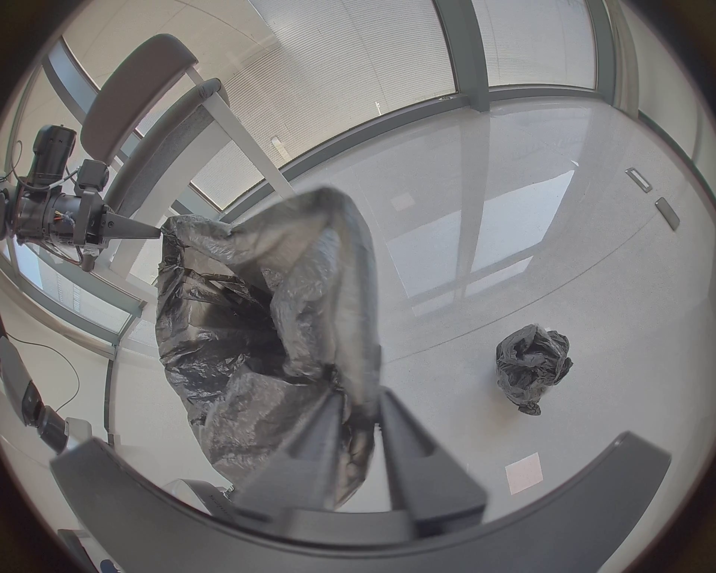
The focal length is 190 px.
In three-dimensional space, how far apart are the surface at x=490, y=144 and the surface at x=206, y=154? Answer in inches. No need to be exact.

31 inches.

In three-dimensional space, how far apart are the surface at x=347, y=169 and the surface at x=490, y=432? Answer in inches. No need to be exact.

35 inches.

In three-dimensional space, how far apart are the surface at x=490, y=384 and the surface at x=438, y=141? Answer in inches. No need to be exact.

31 inches.

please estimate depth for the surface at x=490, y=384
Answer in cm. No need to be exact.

25 centimetres.

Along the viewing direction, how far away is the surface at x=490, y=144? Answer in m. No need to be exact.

0.48 metres.

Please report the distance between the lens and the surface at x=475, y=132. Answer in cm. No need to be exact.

53 centimetres.

